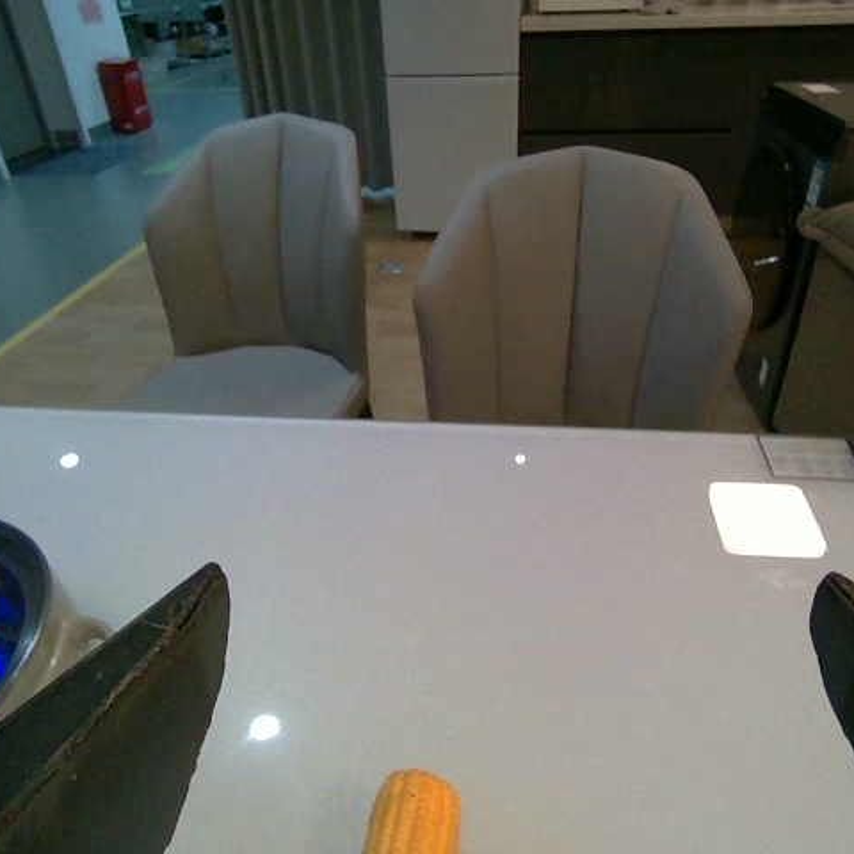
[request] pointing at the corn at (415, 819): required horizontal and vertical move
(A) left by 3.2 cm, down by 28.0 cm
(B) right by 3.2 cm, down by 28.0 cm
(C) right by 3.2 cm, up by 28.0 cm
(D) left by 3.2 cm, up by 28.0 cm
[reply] A
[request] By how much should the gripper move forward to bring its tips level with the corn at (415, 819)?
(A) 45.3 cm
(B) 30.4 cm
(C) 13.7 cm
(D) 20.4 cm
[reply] C
